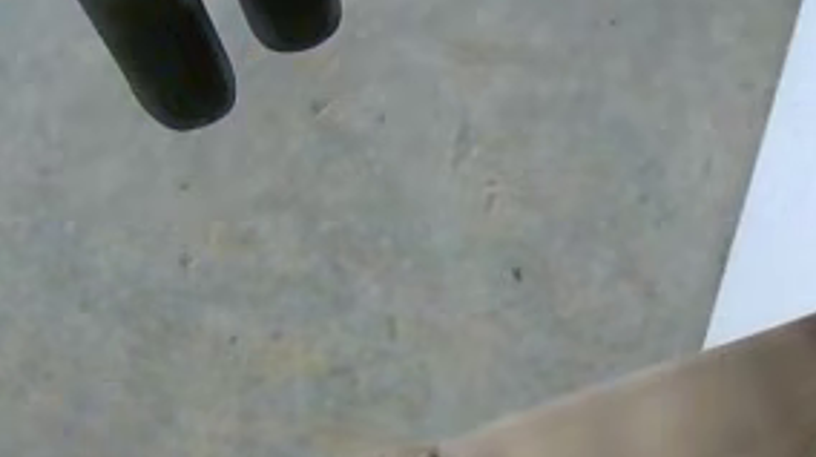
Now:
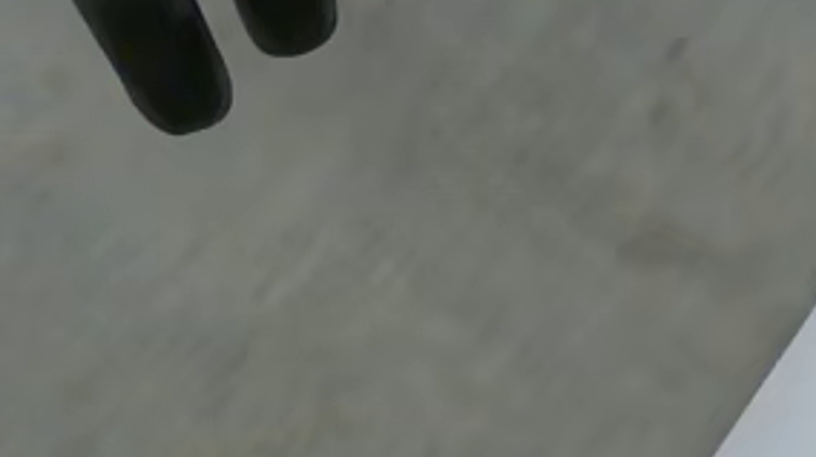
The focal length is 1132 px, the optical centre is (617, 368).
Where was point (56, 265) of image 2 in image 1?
out of view
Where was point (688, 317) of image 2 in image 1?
out of view
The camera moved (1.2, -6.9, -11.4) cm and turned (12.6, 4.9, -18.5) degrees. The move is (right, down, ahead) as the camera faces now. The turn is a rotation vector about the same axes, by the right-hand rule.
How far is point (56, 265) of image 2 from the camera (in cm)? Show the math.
In image 1: out of view, so can't triangulate
Estimated depth ~ 61.2 cm
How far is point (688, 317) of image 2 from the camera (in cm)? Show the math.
In image 1: out of view, so can't triangulate
Estimated depth ~ 70.3 cm
